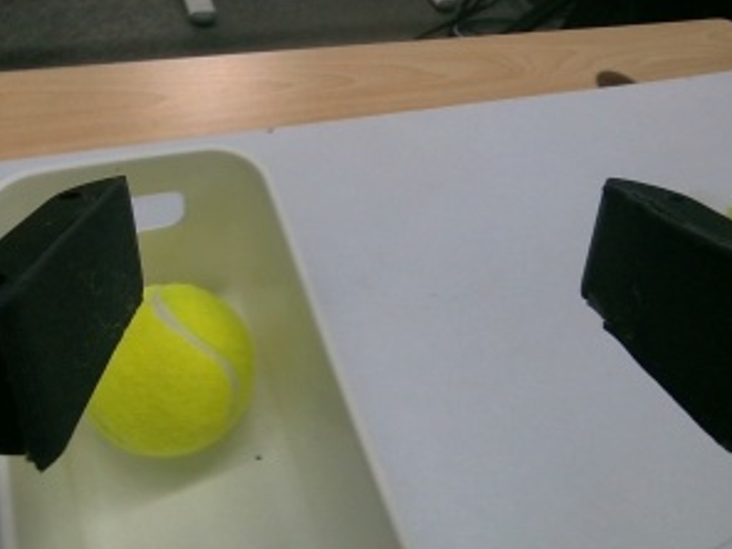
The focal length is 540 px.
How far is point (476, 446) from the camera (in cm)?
25.6
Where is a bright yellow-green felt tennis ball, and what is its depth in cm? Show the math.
Pixel: (174, 389)
Edge pixels: (144, 452), (219, 299)
Size in the image = √((219 - 144)² + (452 - 299)²) = 170 px
Actual size ≈ 6.2 cm
Distance from the camera = focal length × actual size / size in the image = 540 × 6.2 / 170 = 19.7 cm
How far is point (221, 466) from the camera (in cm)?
22.9
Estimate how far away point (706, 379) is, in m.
0.074
